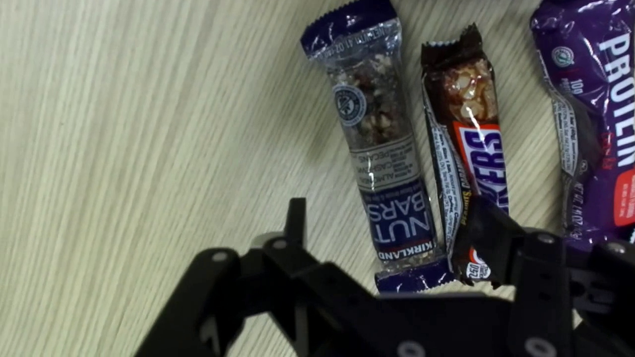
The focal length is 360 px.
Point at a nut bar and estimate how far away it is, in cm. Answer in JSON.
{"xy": [457, 78], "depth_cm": 16.1}
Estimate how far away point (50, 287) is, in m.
0.241
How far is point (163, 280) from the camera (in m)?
0.236
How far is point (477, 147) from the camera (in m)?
0.167
